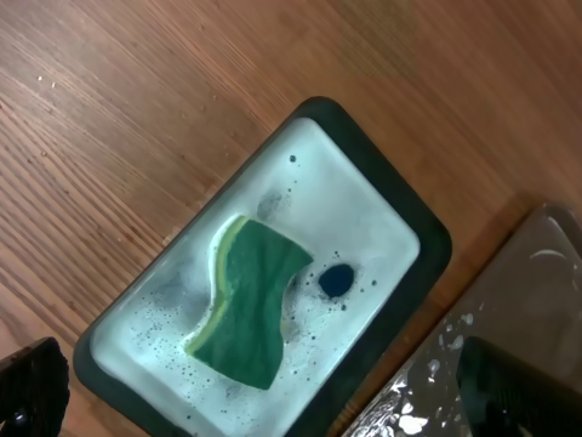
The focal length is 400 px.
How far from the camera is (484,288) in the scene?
1.343ft

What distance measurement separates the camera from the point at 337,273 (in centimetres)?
34.5

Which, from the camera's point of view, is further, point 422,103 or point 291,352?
point 422,103

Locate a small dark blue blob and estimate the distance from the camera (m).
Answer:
[335, 282], 0.343 m

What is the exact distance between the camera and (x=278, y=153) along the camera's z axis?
328 millimetres

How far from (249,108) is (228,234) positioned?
0.112m

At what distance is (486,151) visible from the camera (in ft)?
1.377

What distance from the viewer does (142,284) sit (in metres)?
0.284

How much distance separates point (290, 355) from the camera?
326 millimetres

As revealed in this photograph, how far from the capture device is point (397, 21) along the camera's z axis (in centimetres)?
38.5

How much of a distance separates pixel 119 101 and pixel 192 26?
0.283 feet

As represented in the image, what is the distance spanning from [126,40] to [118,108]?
0.054 meters

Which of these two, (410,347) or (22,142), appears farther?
(410,347)

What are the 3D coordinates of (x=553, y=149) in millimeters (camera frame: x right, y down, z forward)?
(291, -76, 456)

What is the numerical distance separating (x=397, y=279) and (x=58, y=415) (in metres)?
0.315

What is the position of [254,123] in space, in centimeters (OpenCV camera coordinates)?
(-3.1, -7.9, 32.8)

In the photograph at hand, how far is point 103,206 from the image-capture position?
0.282 m

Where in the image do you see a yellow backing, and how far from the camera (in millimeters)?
(222, 270), 290 millimeters

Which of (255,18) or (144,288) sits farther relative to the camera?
(255,18)
